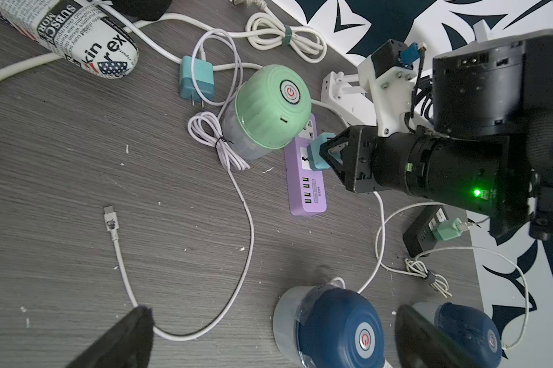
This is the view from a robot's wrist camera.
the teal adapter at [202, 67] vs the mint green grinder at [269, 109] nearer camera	The mint green grinder
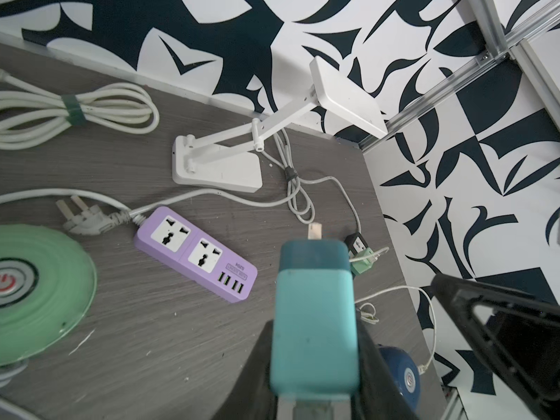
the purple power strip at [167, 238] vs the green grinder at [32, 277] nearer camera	The green grinder
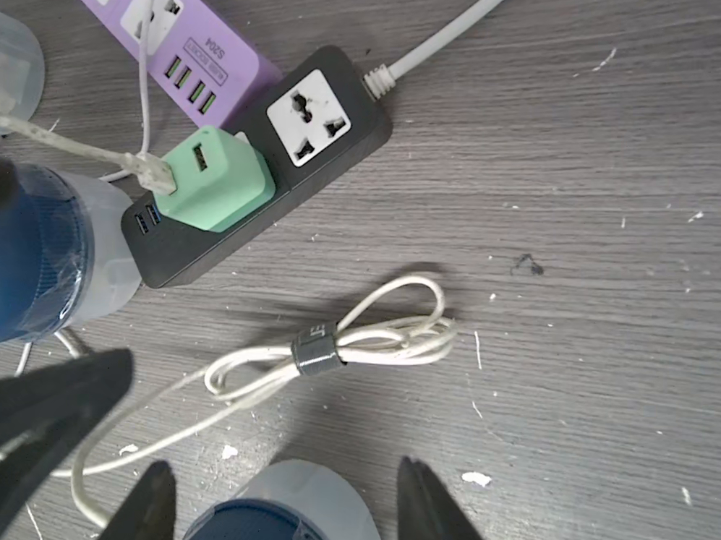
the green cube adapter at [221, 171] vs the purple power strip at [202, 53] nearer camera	The green cube adapter
